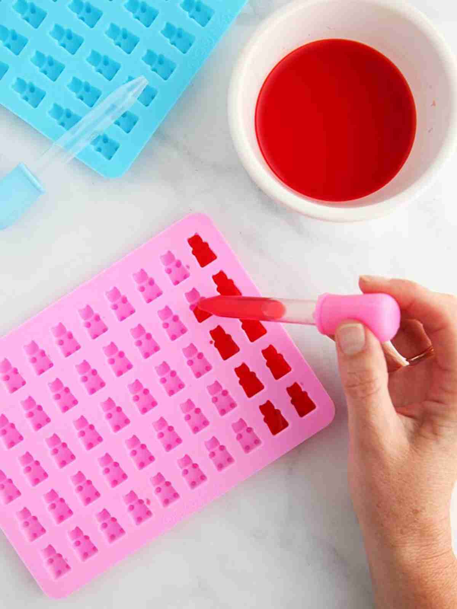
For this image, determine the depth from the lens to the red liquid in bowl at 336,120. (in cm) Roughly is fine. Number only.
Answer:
54
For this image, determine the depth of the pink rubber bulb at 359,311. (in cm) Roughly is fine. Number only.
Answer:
46
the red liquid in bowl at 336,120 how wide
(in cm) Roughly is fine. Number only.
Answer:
9
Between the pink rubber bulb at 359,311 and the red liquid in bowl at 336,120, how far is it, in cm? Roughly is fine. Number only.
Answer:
14
